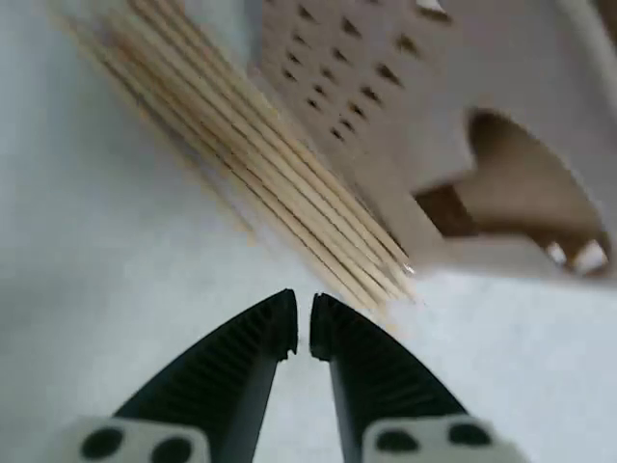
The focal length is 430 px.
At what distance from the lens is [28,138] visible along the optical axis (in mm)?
195

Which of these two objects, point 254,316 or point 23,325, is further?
point 23,325

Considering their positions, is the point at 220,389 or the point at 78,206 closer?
the point at 220,389

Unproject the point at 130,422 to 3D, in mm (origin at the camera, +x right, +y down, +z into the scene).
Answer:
(-33, 34, 77)

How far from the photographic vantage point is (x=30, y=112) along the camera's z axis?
196 millimetres

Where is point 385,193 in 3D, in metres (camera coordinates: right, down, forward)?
(0.030, -0.017, 0.193)

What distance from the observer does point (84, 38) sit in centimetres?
20.3

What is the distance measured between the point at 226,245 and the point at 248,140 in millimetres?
53

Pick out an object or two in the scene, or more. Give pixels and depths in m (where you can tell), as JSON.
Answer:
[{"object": "basket", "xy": [386, 87]}, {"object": "chopstick", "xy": [261, 145], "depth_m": 0.217}]

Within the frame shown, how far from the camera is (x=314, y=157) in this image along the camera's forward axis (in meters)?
0.223

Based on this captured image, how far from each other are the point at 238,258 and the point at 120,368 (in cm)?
7.2

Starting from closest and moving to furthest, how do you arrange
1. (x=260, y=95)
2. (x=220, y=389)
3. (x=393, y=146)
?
(x=220, y=389)
(x=393, y=146)
(x=260, y=95)

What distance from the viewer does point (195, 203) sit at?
0.686 feet

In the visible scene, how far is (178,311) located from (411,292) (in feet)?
0.386

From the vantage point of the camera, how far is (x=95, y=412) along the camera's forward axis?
194 millimetres

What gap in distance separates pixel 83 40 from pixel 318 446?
8.81 inches

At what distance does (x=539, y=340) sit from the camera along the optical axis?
0.246 metres

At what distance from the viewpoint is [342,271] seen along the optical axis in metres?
0.222
